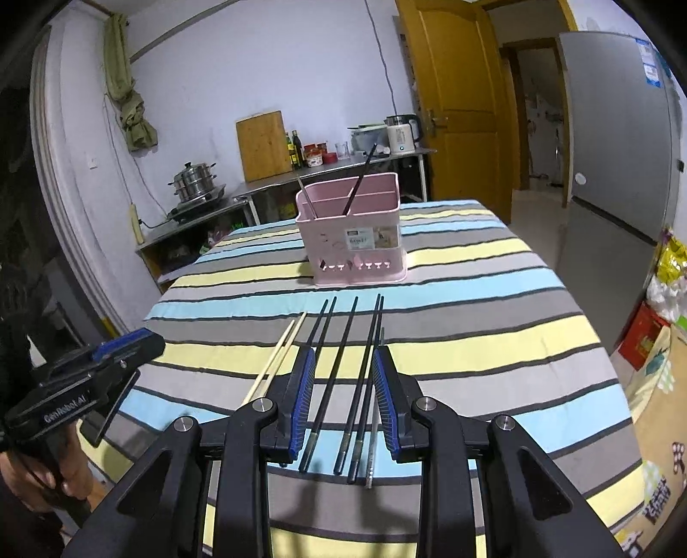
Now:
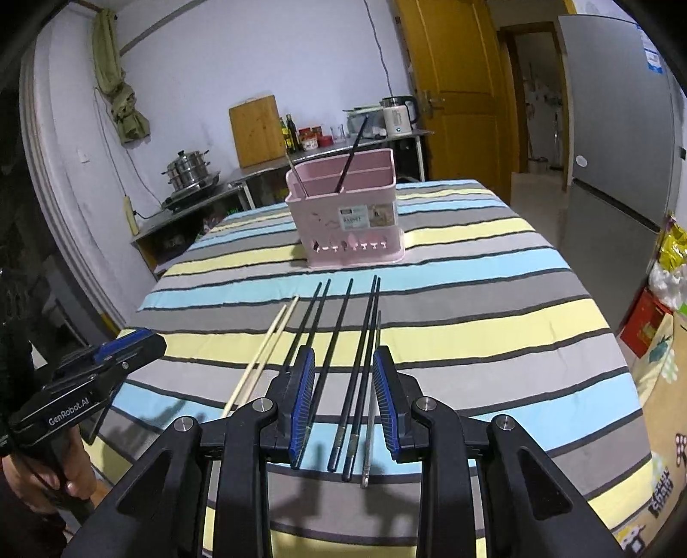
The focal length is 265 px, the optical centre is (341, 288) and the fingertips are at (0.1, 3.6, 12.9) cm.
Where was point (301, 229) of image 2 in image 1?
[309, 248]
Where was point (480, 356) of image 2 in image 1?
[476, 370]
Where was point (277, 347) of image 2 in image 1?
[285, 359]
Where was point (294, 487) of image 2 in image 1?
[296, 489]
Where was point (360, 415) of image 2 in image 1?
[365, 423]
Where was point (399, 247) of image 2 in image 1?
[402, 267]
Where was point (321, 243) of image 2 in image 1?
[327, 261]
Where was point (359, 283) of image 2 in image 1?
[364, 300]
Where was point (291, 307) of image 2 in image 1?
[299, 323]
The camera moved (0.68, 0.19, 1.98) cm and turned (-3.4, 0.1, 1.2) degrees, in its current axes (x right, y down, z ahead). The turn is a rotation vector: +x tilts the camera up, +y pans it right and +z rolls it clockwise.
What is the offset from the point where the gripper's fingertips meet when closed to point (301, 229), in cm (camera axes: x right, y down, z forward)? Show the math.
In image 1: (309, 248)
Lens distortion: small
With the camera's turn undone = (309, 248) rotated by (3.4, -0.1, -1.2) degrees = (307, 232)
Disparity in x = 307 - 301 = 6 px, too small to triangulate
Estimated depth ≈ 36.3 cm
Right of the camera ≈ -5.6 cm
Down from the camera ≈ -8.3 cm
From the fingertips = (right, down, depth) - fingertips = (-5.6, -8.3, 36.3) - (0.1, 3.6, 12.9) = (-5.7, -11.9, 23.4) cm
If I closed now, would that point be between the fingertips? no
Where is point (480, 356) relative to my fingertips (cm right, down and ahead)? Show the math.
In image 1: (476, 370)
Lens distortion: too large to triangulate
Estimated depth ≈ 21.4 cm
Right of the camera ≈ 12.8 cm
Down from the camera ≈ 6.3 cm
From the fingertips = (right, down, depth) - fingertips = (12.8, 6.3, 21.4) - (0.1, 3.6, 12.9) = (12.7, 2.7, 8.5) cm
If I closed now, would that point be between the fingertips? no
